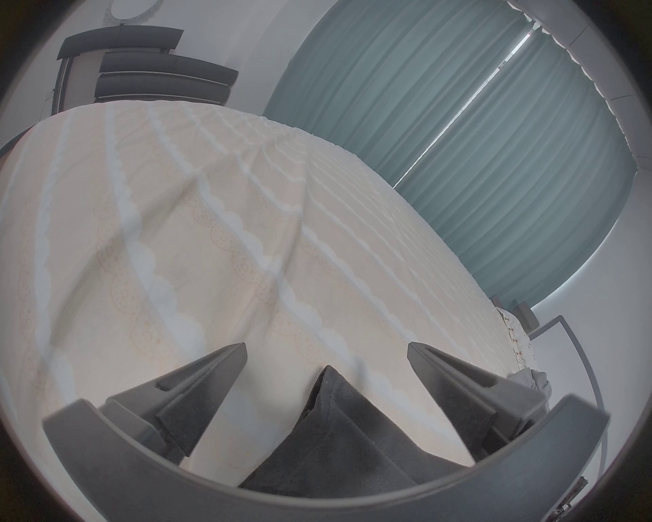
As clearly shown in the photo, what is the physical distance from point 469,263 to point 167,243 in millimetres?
1711

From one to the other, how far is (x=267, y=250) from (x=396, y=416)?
176mm

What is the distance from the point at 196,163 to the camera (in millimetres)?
158

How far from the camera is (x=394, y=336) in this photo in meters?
0.168

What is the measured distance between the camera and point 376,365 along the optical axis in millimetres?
133

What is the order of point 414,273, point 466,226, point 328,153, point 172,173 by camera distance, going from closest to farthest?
point 172,173 < point 414,273 < point 328,153 < point 466,226

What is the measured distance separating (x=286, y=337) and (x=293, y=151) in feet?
1.282

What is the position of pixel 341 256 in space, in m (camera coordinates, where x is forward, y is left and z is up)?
(0.202, -0.019, 0.005)

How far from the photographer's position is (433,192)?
1163mm

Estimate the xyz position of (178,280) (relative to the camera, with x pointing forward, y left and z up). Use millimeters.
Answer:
(88, 90, -12)

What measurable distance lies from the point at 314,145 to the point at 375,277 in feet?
1.737

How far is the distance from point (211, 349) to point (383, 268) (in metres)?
0.220

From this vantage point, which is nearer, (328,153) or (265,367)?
(265,367)

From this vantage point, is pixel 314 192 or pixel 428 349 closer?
pixel 428 349

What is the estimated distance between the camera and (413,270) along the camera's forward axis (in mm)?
313

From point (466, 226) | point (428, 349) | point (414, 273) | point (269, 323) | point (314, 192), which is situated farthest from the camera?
point (466, 226)

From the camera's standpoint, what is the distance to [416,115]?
97.5cm

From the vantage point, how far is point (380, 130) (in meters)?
1.145

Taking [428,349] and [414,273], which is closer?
[428,349]

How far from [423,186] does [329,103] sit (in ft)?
3.495

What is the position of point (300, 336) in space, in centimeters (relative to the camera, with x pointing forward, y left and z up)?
(11.5, 1.7, -5.2)

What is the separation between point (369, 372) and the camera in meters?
0.125

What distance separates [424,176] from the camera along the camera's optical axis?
1.150m
